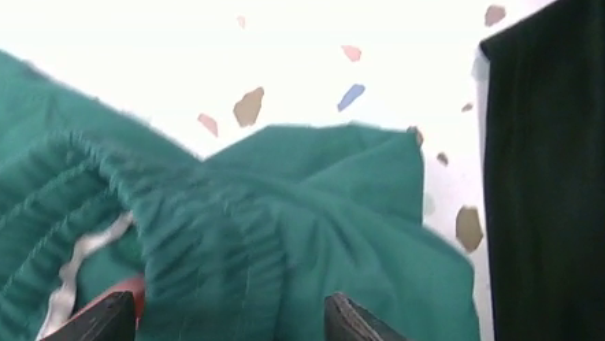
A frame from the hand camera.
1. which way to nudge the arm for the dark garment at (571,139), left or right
right
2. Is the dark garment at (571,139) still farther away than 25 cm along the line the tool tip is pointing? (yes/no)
no
